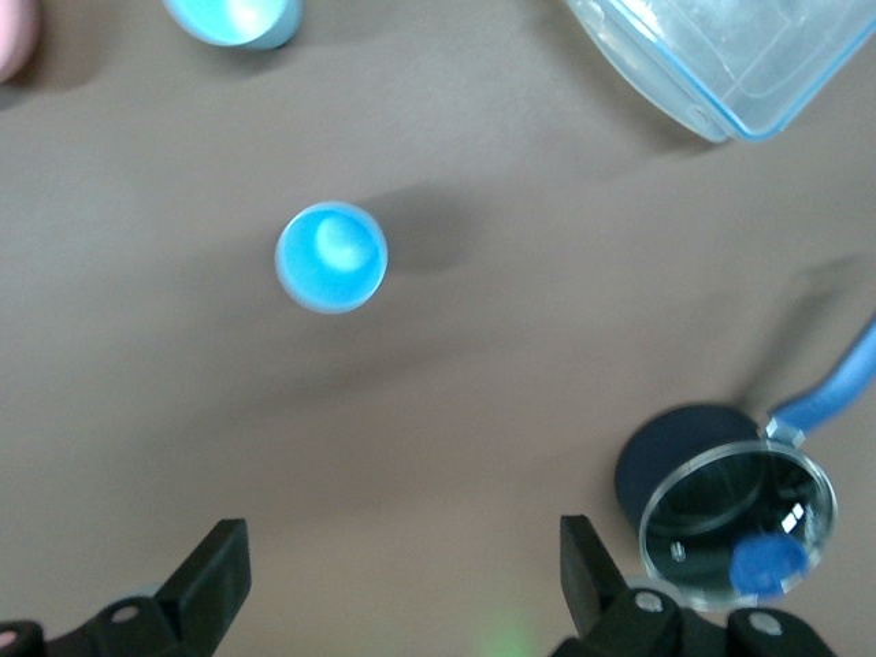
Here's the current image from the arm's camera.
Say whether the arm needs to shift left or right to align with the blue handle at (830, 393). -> right
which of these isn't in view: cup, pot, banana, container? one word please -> banana
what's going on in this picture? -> a camera above a plain grey-brown surface is looking down at some kitchen-type items, with black gripper fingers at the bottom edge. there are a couple of blue cups, a clear plastic container in the top right corner and a small pot with a glass lid on the right. part of something pink shows in the top left corner.
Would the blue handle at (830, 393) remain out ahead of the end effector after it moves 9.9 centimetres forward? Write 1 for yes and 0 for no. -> 1
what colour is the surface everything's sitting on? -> greyish brown
